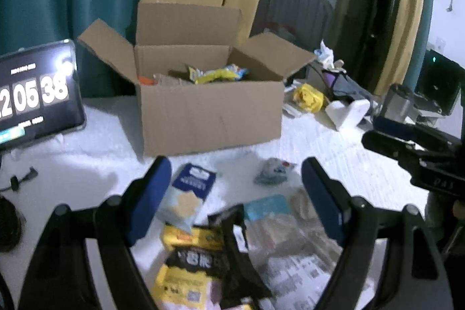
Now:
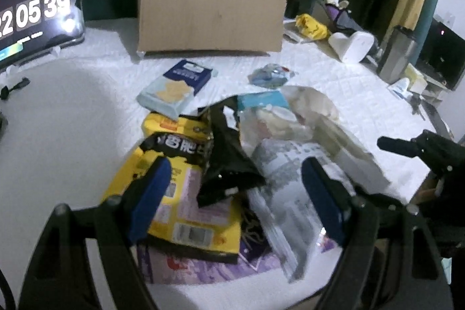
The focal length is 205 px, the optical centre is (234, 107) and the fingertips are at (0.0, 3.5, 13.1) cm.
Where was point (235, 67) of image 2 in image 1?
[237, 163]
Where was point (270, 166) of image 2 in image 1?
[274, 280]
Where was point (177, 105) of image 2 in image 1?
[191, 220]
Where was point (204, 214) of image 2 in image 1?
out of view
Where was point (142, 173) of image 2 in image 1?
[171, 285]
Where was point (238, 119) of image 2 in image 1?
[245, 234]
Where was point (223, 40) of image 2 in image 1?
[225, 140]
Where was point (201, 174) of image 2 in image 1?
[220, 285]
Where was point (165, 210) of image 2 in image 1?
out of view
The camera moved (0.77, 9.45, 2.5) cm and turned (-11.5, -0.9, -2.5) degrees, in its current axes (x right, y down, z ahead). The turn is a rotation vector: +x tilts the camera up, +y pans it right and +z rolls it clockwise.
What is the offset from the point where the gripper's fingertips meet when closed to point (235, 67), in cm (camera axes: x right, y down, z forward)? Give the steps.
Same point in image 1: (237, 163)
Lens distortion: small
Corrected for the turn = (237, 163) rotated by (11.5, 0.9, 2.5) degrees = (239, 121)
Disparity in y = 121 − 67 = 54 px
Pixels from centre = 121 − 107 = 14 px
Depth = (focal length × move down − pixels from centre × move ahead) / disparity = (205 × 9.45 − 14 × 2.5) / 54 = (1937.25 − 35) / 54 = 1902.25 / 54 = 35.2 cm
Right of the camera = (x − centre x) × depth / focal length = (235 − 234) × 35.2 / 205 = 0.2 cm
Down from the camera = (y − centre y) × depth / focal length = (67 − 107) × 35.2 / 205 = -6.9 cm
From the fingertips = (right, down, depth) − fingertips = (0.2, -6.9, 35.2) − (0.0, 3.5, 13.1) = (0.2, -10.4, 22.1) cm
Would closing now pinch that exact spot? no
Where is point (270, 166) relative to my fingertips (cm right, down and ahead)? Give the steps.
Same point in image 1: (274, 280)
Lens distortion: too large to triangulate
Depth by eye ≈ 14.8 cm
Right of the camera ≈ 2.7 cm
Down from the camera ≈ 4.4 cm
From the fingertips = (right, down, depth) − fingertips = (2.7, 4.4, 14.8) − (0.0, 3.5, 13.1) = (2.7, 0.9, 1.7) cm
Would closing now pinch that exact spot? maybe
